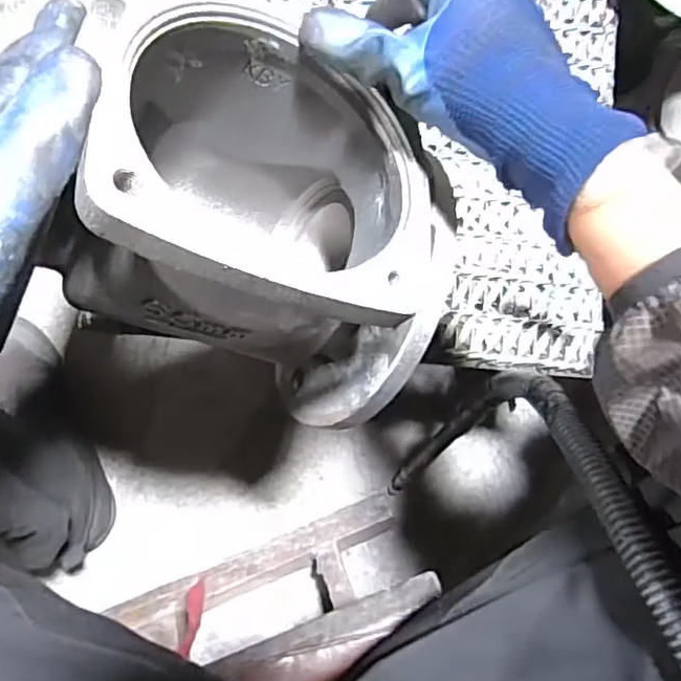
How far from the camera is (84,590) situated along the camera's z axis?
2.143 ft

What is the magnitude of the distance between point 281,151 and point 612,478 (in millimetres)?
251

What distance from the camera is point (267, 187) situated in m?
0.40

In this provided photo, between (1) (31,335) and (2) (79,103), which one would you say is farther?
(1) (31,335)

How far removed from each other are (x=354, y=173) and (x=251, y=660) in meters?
0.33

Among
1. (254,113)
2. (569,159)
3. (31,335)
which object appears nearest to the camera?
(569,159)

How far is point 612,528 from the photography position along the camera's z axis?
314mm

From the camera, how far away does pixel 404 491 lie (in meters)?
0.69

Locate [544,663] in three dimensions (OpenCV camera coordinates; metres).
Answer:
(0.102, 0.161, 0.339)

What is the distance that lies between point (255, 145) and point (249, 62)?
0.201 ft

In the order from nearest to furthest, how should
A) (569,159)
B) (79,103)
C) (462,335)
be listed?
1. (79,103)
2. (569,159)
3. (462,335)

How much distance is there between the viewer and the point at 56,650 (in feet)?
1.05

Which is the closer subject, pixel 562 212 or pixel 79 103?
pixel 79 103

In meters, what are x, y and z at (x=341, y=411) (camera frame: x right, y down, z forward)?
(0.000, 0.037, 0.347)

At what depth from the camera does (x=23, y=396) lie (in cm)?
59.2

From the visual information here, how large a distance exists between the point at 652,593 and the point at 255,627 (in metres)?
0.48

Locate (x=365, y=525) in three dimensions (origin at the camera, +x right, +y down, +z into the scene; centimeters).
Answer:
(2.4, 18.1, 65.1)

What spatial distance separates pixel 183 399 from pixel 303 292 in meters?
0.47

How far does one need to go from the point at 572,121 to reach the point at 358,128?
117 mm

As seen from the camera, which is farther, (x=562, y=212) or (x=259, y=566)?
(x=259, y=566)

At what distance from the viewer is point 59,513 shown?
50.6 cm

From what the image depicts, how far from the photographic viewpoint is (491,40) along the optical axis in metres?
0.25

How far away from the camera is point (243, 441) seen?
2.211 ft
